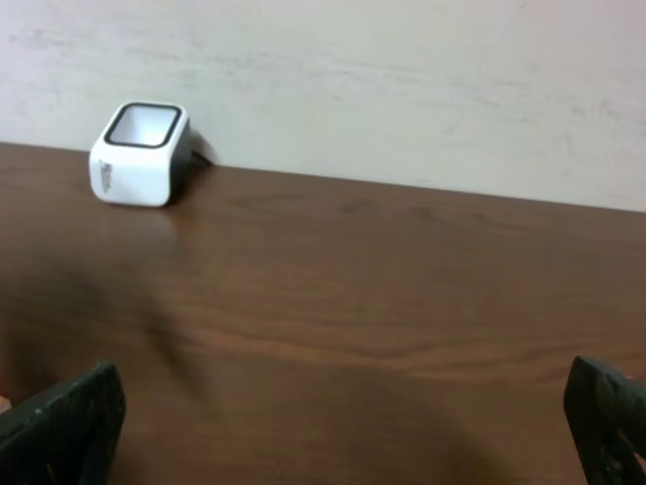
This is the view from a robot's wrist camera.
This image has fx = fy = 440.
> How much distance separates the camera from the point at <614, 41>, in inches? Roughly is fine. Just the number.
19
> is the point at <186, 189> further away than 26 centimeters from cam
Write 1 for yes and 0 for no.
1
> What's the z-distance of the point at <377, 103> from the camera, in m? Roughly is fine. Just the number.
0.55
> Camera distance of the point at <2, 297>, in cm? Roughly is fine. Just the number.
35
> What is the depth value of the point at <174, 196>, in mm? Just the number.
518
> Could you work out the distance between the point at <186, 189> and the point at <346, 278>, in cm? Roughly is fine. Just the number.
25
